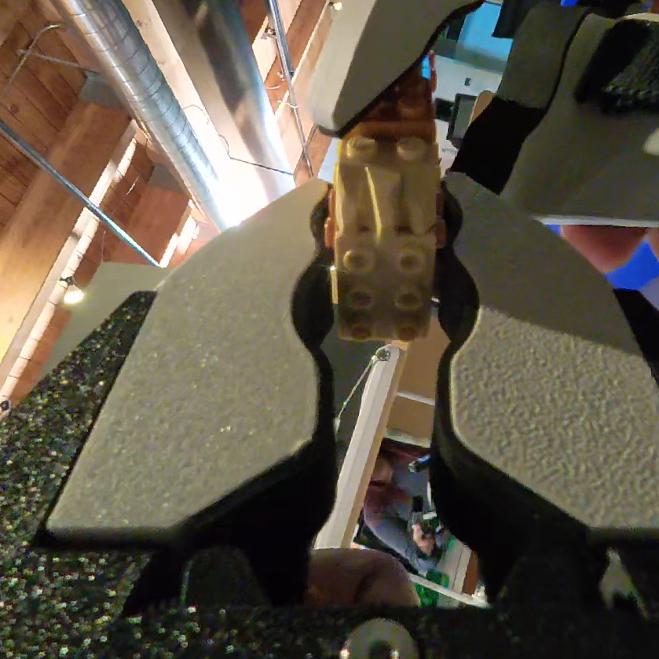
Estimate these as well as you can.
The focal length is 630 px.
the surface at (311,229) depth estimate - 0.107 m
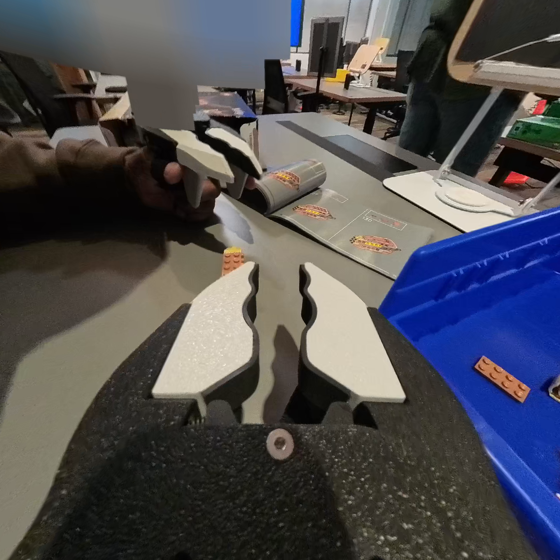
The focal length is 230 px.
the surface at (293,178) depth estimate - 0.340 m
